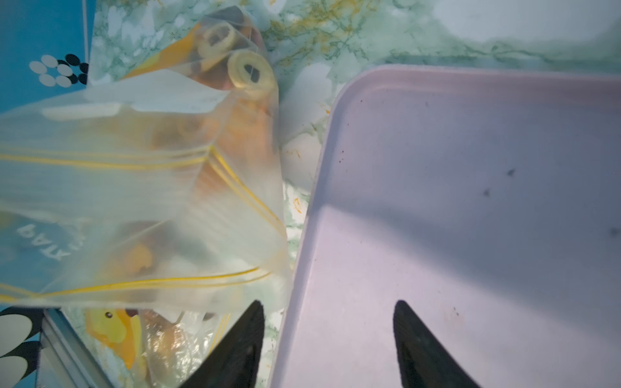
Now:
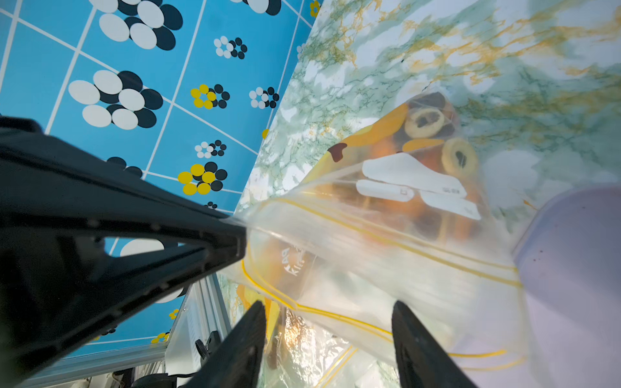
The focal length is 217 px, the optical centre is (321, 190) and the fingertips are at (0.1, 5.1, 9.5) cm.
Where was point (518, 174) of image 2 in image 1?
[319, 87]
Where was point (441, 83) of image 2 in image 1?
[245, 8]
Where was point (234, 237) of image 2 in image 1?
out of view
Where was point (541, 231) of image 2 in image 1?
[338, 133]
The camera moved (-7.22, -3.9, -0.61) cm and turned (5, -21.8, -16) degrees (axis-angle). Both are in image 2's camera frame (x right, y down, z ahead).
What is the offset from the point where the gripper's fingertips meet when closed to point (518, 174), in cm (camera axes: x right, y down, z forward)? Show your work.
Match in image 1: (319, 87)
Lens distortion: small
With the camera's turn undone = (319, 87) rotated by (-5, 21.8, 16) degrees = (432, 116)
Disparity in x = 432 − 518 = -86 px
Pixels from centre = 432 − 321 = 111 px
Depth = (focal length × move right − pixels from centre × move ahead) / disparity = (217 × (-7.22) − 111 × (-0.61)) / (-86) = (-1566.74 − (-67.71)) / (-86) = -1499.03 / (-86) = 17.4 cm
Right of the camera ≈ 15.7 cm
Down from the camera ≈ -1.1 cm
Offset = (right, down, depth) − fingertips = (15.7, -1.1, 17.4) − (0.1, 5.1, 9.5) = (15.6, -6.2, 7.9) cm
Between the fingers? no
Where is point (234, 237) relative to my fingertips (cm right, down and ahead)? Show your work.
Match in image 1: out of view, so can't triangulate
Depth ≈ 9.6 cm
Right of the camera = (x − centre x) × depth / focal length = (234 − 321) × 9.6 / 217 = -3.8 cm
Down from the camera = (y − centre y) × depth / focal length = (237 − 190) × 9.6 / 217 = 2.1 cm
Offset = (right, down, depth) − fingertips = (-3.8, 2.1, 9.6) − (0.1, 5.1, 9.5) = (-3.9, -3.0, 0.1) cm
Between the fingers? no
